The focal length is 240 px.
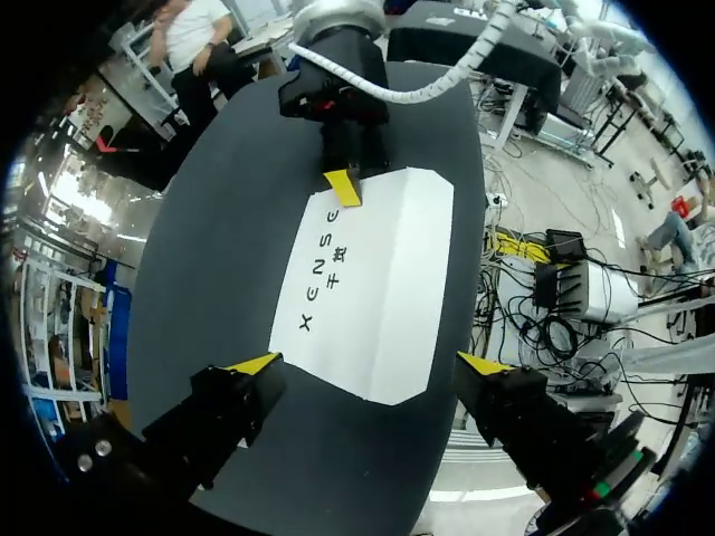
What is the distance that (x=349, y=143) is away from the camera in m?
0.18

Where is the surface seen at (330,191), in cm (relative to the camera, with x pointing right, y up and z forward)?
(-4.3, 9.6, 25.2)

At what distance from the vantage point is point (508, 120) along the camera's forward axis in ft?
2.92

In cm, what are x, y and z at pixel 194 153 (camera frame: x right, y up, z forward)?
(-45.8, 32.6, 43.5)

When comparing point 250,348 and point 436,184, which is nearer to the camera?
point 436,184

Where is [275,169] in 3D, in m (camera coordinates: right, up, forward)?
(-0.161, 0.186, 0.357)

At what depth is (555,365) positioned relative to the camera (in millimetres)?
713

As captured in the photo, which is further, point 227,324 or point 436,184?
point 227,324

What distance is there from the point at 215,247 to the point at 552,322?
3.880 feet

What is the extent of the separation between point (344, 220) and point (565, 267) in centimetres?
108.5

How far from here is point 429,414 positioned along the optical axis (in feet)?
0.77

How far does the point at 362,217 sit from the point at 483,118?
1637mm

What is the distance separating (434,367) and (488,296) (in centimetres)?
79.6

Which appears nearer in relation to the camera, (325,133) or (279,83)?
(325,133)

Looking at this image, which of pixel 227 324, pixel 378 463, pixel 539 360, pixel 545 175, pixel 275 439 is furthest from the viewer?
pixel 545 175

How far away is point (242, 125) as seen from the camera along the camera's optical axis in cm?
42.0

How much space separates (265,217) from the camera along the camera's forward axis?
333 millimetres

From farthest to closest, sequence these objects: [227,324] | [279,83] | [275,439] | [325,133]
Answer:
[279,83], [227,324], [275,439], [325,133]

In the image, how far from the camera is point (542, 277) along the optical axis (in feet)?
2.79

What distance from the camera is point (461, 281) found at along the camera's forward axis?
0.872 feet

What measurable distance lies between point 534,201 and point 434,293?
1299 millimetres

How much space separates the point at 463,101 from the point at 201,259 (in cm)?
57.8

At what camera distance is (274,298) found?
0.30 m
